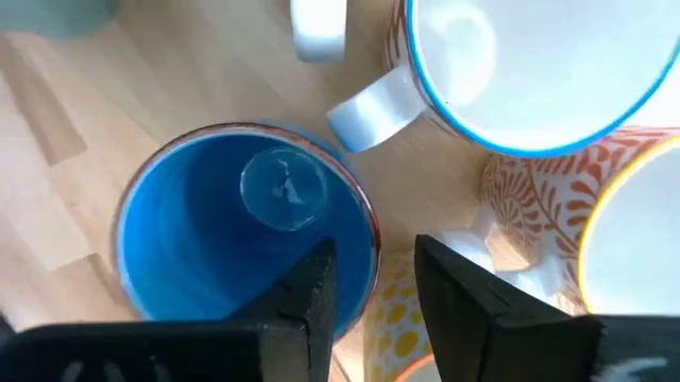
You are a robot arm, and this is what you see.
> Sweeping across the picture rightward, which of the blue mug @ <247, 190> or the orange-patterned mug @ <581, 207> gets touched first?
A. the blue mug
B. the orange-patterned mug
A
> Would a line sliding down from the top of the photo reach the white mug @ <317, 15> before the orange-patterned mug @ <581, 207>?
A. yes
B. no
A
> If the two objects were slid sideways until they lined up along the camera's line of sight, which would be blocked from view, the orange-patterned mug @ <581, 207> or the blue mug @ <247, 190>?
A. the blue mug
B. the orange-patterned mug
A
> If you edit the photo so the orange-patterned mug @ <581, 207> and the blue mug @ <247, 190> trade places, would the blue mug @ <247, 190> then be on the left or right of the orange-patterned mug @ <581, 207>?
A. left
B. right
B
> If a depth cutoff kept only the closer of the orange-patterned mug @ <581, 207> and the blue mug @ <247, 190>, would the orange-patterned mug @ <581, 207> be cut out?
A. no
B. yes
A
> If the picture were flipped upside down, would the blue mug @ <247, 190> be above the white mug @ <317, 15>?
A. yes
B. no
A
